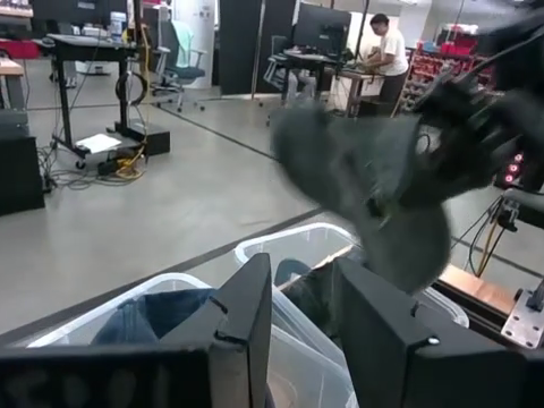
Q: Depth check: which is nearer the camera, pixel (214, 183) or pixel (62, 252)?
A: Pixel (62, 252)
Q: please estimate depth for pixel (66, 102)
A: 3.25 m
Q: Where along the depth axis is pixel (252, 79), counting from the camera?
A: 5.76 m
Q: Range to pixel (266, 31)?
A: 5.42 m
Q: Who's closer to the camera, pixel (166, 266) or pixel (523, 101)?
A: Pixel (523, 101)
